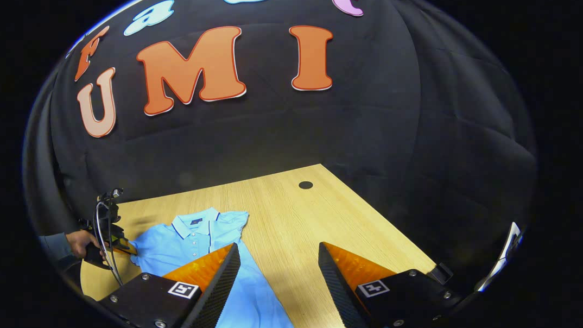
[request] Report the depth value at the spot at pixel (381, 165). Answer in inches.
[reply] 27.5 in
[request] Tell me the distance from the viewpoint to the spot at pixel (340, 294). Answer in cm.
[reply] 7.2 cm
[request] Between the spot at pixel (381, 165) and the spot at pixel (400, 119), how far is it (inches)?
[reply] 9.6 in
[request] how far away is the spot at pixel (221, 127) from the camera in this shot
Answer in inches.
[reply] 20.9 in
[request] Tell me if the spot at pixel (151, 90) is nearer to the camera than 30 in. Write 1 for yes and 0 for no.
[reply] 1
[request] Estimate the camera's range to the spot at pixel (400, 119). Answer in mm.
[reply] 591 mm
